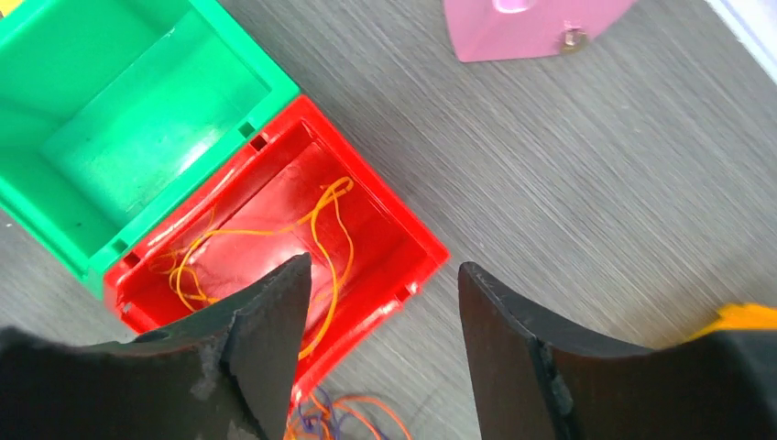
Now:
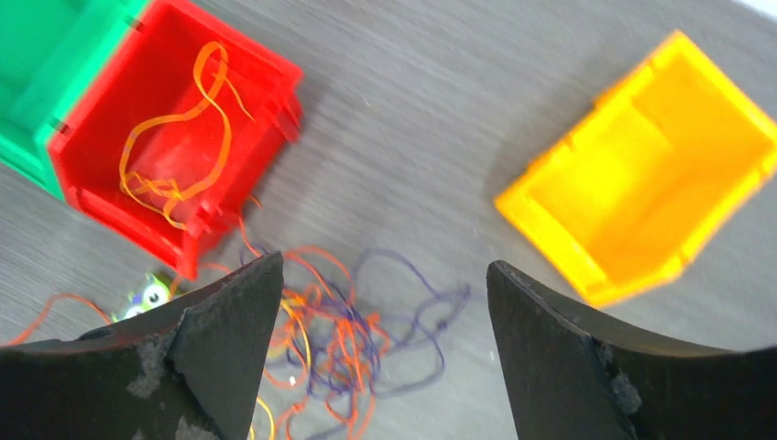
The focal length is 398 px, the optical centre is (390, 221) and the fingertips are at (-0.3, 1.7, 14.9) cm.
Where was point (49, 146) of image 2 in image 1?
[105, 274]
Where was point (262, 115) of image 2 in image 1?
[391, 298]
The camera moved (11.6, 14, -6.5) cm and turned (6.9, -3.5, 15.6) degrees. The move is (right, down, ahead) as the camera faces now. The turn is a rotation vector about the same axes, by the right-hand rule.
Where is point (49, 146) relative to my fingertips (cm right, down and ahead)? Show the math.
In image 1: (105, 274)
Lens distortion: small
Corrected for the turn = (105, 274) rotated by (-6.9, 3.5, -15.6) degrees = (162, 392)
Disparity in y = 392 - 146 = 246 px
Pixels from centre = 392 - 221 = 171 px
Depth = (focal length * move down - pixels from centre * move ahead) / disparity = (398 * 14 - 171 * (-6.5)) / 246 = (5572 - (-1111.5)) / 246 = 6683.5 / 246 = 27.2 cm
Right of the camera ~ -23.7 cm
Down from the camera ~ -5.2 cm
Offset = (right, down, depth) - fingertips = (-23.7, -5.2, 27.2) - (-0.3, 1.7, 14.9) = (-23.4, -6.9, 12.3) cm
Is that point where the fingertips would close? no
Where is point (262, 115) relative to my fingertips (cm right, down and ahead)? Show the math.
In image 1: (391, 298)
Lens distortion: small
Corrected for the turn = (391, 298) rotated by (-6.9, 3.5, -15.6) degrees = (444, 342)
Disparity in y = 342 - 115 = 227 px
Pixels from centre = 342 - 221 = 121 px
Depth = (focal length * move down - pixels from centre * move ahead) / disparity = (398 * 14 - 121 * (-6.5)) / 227 = (5572 - (-786.5)) / 227 = 6358.5 / 227 = 28.0 cm
Right of the camera = (x - centre x) * depth / focal length = (262 - 390) * 28.0 / 398 = -9.0 cm
Down from the camera = (y - centre y) * depth / focal length = (115 - 221) * 28.0 / 398 = -7.5 cm
Offset = (right, down, depth) - fingertips = (-9.0, -7.5, 28.0) - (-0.3, 1.7, 14.9) = (-8.7, -9.2, 13.1) cm
Is that point where the fingertips would close? no
